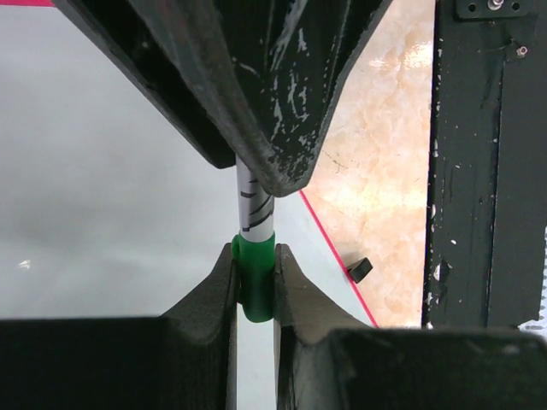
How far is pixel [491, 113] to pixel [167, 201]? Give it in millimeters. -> 329
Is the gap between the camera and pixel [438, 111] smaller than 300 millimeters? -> no
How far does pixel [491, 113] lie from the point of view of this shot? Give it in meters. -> 0.37
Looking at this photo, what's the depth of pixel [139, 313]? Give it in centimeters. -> 20
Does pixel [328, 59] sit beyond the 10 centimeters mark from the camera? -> no
